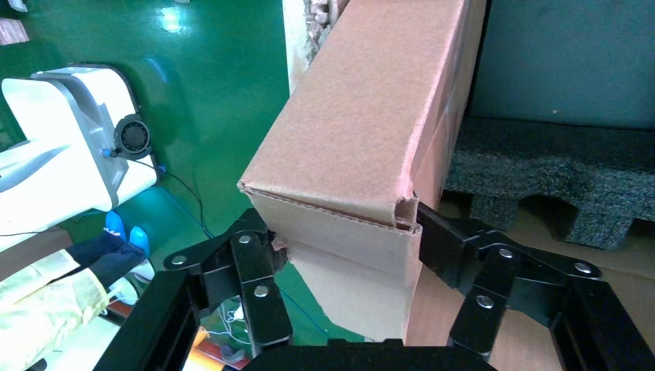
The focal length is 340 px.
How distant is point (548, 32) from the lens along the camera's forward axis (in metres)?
0.30

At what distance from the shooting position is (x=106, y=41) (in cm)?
54.9

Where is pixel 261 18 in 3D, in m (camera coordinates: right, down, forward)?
(-0.082, -0.210, 0.411)

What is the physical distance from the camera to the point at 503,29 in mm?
317

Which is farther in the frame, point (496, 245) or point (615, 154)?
point (615, 154)

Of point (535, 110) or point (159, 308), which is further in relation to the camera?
point (535, 110)

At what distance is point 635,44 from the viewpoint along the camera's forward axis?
0.929 feet

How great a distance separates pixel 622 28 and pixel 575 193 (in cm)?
14.5

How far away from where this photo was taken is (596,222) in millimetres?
283

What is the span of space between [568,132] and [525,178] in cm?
7.1

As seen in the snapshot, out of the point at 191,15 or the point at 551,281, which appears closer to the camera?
the point at 551,281

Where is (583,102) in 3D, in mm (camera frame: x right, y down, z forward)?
(245, -84, 319)

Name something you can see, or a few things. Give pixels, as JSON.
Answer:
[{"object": "small box", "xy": [364, 146]}]

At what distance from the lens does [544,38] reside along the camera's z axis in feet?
1.00

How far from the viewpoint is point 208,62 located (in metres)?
0.48

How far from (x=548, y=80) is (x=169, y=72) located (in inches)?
20.03

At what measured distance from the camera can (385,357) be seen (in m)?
0.07

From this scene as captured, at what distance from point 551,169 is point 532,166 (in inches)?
0.57
